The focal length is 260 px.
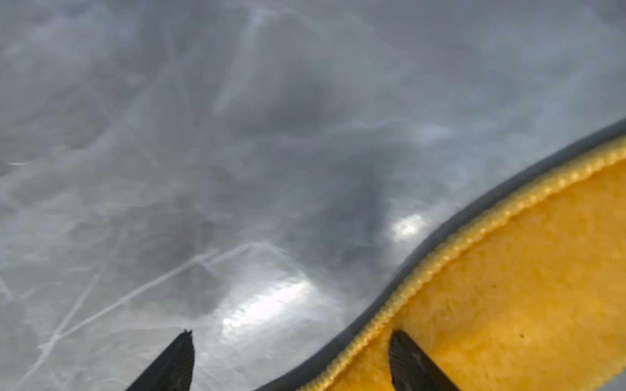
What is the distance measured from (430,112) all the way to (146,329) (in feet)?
0.449

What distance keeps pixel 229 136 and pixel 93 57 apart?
0.045 m

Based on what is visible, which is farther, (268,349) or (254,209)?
(268,349)

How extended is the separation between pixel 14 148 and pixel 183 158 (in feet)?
0.190

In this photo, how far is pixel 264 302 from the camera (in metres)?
0.104

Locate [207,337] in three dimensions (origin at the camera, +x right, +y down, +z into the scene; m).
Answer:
(-0.047, 0.058, 0.110)

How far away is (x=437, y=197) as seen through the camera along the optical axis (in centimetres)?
9.2

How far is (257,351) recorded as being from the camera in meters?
0.112

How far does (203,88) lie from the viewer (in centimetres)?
7.8

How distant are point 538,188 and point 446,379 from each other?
60 millimetres

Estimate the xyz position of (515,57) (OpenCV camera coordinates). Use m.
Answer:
(0.057, -0.037, 0.080)

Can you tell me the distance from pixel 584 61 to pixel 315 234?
0.091m

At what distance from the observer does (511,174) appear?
0.091 metres

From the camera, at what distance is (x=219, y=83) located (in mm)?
78

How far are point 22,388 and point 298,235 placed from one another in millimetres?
164

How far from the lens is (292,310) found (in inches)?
4.17

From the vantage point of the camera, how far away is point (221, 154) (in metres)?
0.085

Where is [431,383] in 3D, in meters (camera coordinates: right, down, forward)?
(0.031, 0.047, 0.072)

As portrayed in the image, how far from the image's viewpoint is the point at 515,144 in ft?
0.287

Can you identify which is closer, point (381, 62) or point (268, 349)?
point (381, 62)
